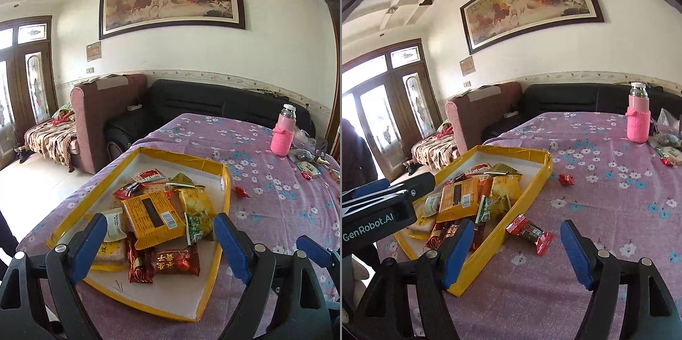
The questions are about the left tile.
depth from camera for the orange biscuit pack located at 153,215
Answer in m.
I'd estimate 0.231 m.

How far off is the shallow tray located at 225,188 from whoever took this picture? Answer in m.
Roughly 0.300 m.

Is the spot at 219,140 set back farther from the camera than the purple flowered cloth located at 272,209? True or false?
True

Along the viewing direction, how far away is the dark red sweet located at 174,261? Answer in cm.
Somewhere near 18.3 cm.

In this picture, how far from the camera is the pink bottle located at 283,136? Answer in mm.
About 447 mm.

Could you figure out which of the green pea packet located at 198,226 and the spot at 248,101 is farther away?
The spot at 248,101 is the more distant one.

